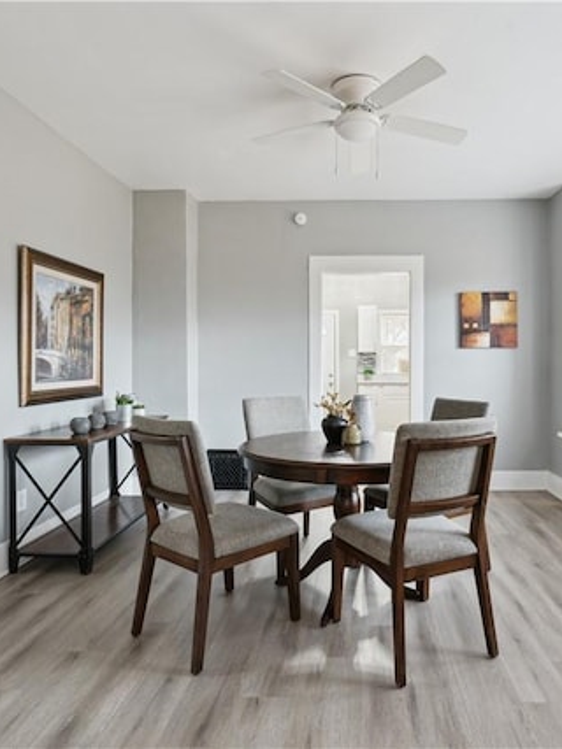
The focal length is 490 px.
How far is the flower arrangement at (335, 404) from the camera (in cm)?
262.4
